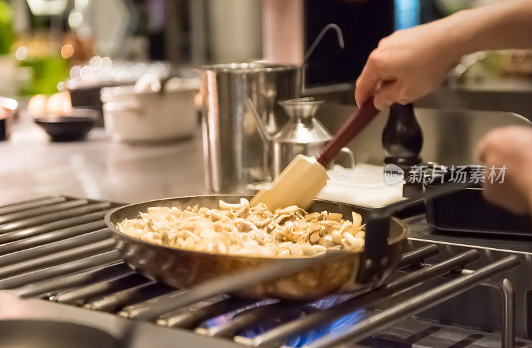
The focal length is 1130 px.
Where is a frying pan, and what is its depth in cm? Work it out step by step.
Location: (230, 264)
Edges: (118, 248), (395, 267)
Span in pixels = sqrt((395 - 118)**2 + (267 - 248)**2) = 278 px
True span ~ 25.4 cm
Distance = focal length * true span / span in pixels = 1130 * 25.4 / 278 = 103.2 cm
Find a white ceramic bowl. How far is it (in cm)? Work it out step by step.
Location: (149, 113)
Edges: (104, 114), (195, 112)
Span in pixels = sqrt((195 - 104)**2 + (114 - 112)**2) = 91 px
True span ~ 16.7 cm
Distance = focal length * true span / span in pixels = 1130 * 16.7 / 91 = 207.4 cm
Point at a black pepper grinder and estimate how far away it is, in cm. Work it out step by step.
Location: (403, 144)
Edges: (398, 104), (410, 196)
Span in pixels = sqrt((410 - 398)**2 + (196 - 104)**2) = 93 px
True span ~ 12.4 cm
Distance = focal length * true span / span in pixels = 1130 * 12.4 / 93 = 150.7 cm
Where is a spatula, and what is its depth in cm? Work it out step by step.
Location: (312, 167)
Edges: (269, 208), (374, 107)
Span in pixels = sqrt((374 - 269)**2 + (208 - 107)**2) = 146 px
True span ~ 16.2 cm
Distance = focal length * true span / span in pixels = 1130 * 16.2 / 146 = 125.4 cm
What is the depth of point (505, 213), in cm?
125.8
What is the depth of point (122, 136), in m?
2.092
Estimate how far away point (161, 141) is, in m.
2.119
